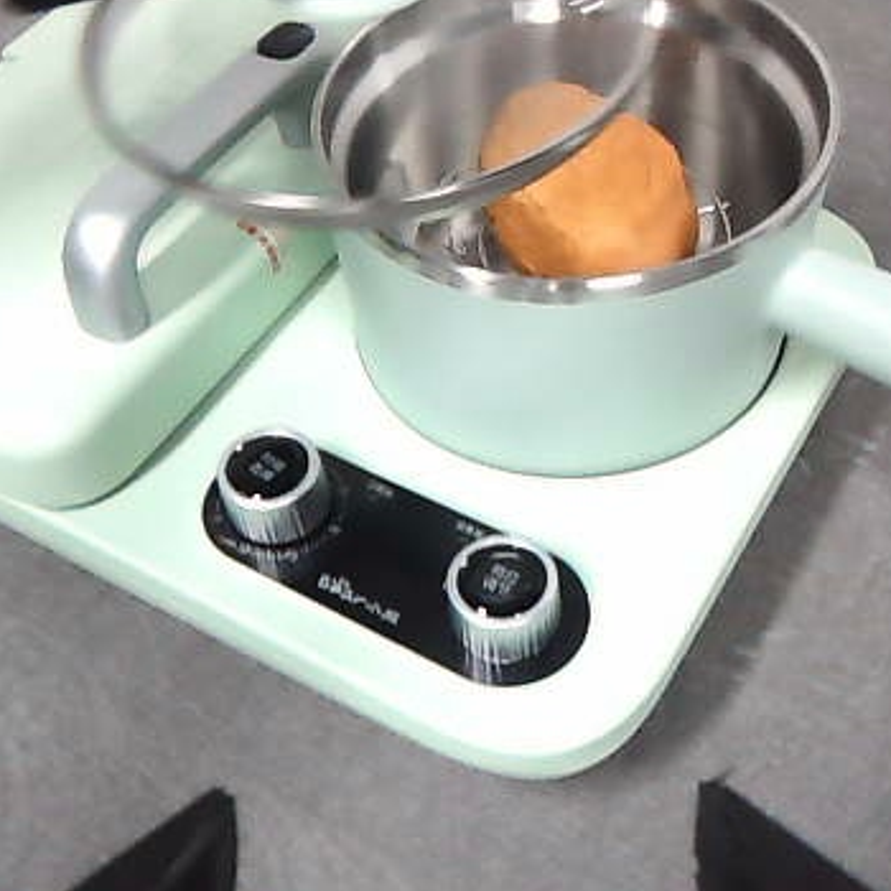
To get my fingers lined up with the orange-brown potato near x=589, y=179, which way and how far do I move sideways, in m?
right: 0.037
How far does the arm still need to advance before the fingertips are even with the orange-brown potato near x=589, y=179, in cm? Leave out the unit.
24.7
